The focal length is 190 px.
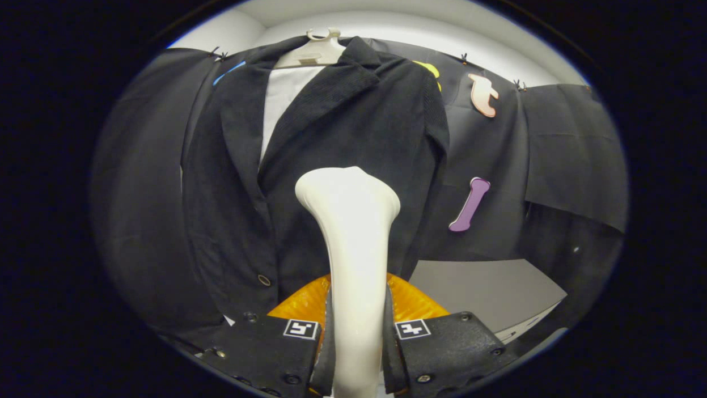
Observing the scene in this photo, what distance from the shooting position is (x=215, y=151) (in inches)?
7.57

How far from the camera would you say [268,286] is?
0.741 feet

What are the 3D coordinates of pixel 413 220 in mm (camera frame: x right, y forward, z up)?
(75, 224, -31)

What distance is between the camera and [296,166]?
8.33 inches

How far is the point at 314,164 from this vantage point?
21.2 cm

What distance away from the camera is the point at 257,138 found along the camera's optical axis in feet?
0.671

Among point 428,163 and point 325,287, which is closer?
point 325,287

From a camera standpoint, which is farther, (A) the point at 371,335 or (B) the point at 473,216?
(B) the point at 473,216

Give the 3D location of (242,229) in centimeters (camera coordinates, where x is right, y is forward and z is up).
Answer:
(-14.7, 21.1, -4.4)

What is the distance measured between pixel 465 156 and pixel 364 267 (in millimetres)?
760

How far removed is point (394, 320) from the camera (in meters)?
0.072

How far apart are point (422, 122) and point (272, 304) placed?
0.376m

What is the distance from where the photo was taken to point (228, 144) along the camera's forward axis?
18.4cm

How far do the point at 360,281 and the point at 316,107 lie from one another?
206 millimetres

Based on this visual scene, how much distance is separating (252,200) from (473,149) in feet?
2.670

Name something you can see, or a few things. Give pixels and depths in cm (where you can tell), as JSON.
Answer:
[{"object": "dark corduroy jacket", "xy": [345, 142], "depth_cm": 21.1}, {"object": "button", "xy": [264, 280], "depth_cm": 22.4}, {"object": "pale hanger", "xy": [314, 51]}, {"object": "garment steamer", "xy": [351, 244], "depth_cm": 11.2}]

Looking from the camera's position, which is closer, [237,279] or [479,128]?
[237,279]

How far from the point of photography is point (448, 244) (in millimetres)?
768
